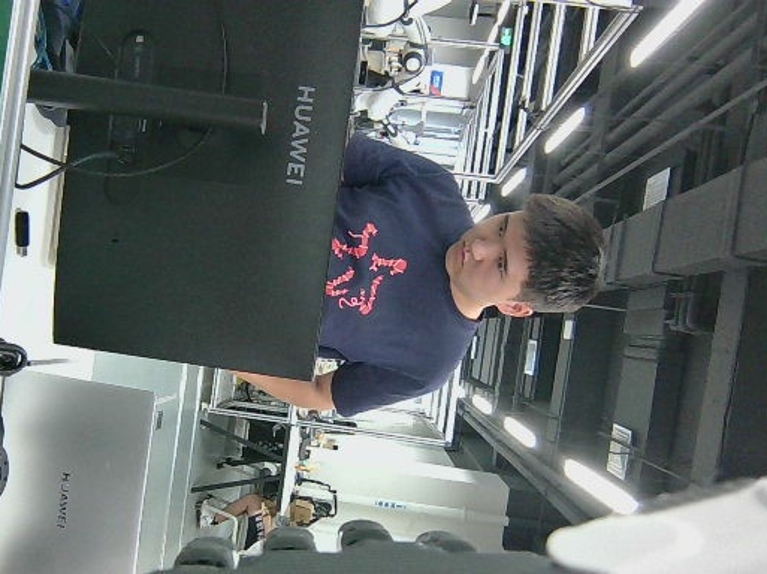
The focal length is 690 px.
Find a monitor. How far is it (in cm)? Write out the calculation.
Position in the image: (204, 195)
Opposite edges: (67, 153), (336, 190)
Size in the image = √((336 - 67)² + (190 - 153)²) = 272 px
Physical size ≈ 30.5 cm
Depth = focal length · physical size / size in the image = 690 · 30.5 / 272 = 77.4 cm
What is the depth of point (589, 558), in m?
0.085
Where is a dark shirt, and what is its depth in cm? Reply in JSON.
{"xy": [405, 284], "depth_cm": 106.1}
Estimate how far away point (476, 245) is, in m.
1.011
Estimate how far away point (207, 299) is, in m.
0.764
